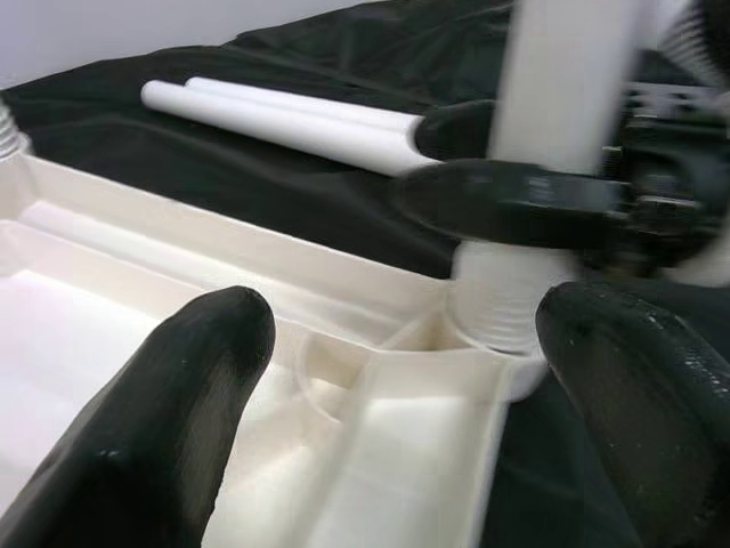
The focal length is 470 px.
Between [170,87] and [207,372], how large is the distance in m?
0.557

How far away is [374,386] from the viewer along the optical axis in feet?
0.755

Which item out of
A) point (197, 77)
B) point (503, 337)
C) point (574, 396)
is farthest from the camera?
point (197, 77)

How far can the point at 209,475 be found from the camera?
0.224ft

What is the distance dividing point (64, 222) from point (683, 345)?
0.393 metres

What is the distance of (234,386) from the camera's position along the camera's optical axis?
0.078 metres

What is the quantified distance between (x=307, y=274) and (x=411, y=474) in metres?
0.141

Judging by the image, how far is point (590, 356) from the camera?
0.264 ft

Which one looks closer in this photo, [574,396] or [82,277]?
[574,396]

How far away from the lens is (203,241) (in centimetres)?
31.7

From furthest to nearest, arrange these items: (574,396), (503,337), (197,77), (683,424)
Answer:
(197,77) > (503,337) > (574,396) > (683,424)

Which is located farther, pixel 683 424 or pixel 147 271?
pixel 147 271

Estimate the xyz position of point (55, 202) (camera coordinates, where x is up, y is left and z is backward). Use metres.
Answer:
(0.055, 0.242, -0.354)

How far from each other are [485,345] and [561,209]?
0.339 feet

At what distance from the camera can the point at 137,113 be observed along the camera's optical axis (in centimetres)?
54.5

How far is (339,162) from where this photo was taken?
0.487 metres

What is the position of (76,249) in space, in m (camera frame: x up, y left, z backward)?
(0.014, 0.172, -0.272)

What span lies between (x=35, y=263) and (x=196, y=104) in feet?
0.971

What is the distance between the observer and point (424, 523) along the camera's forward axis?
190 mm

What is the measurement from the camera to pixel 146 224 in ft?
1.077

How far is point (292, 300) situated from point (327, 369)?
0.068m

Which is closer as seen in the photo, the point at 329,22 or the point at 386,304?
the point at 386,304

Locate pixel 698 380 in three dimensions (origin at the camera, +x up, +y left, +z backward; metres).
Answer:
(-0.014, -0.044, -0.061)
